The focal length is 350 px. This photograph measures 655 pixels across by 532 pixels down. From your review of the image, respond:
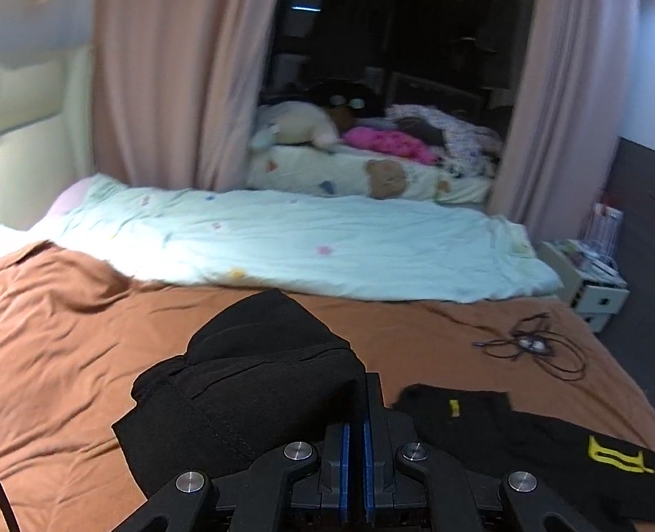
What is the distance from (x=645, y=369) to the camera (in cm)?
110.2

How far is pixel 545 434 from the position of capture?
501 millimetres

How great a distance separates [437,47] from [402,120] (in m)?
0.462

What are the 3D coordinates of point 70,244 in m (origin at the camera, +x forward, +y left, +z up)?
(0.736, 0.684, 0.069)

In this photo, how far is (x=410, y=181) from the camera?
1.429 meters

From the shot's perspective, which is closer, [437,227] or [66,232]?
[66,232]

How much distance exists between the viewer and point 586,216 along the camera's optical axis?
141.0cm

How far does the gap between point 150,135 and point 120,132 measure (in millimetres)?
127

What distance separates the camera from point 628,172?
4.155 ft

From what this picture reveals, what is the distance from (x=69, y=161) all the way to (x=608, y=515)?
1828mm

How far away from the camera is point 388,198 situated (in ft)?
4.685

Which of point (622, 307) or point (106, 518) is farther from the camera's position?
point (622, 307)

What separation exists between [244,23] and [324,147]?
0.586 m

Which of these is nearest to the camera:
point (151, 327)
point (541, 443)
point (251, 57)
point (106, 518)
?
point (106, 518)

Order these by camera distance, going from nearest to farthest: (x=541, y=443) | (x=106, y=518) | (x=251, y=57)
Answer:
(x=106, y=518) → (x=541, y=443) → (x=251, y=57)

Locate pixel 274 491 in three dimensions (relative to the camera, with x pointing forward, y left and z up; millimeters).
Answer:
(63, 12, -48)

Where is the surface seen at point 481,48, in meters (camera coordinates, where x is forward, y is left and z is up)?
(1.377, -0.746, 1.116)

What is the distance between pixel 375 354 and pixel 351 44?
1382mm

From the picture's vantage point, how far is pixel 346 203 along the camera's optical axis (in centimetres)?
120.3

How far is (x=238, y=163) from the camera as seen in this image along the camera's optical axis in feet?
4.097

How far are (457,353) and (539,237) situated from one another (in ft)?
3.671

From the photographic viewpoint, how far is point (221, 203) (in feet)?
3.597
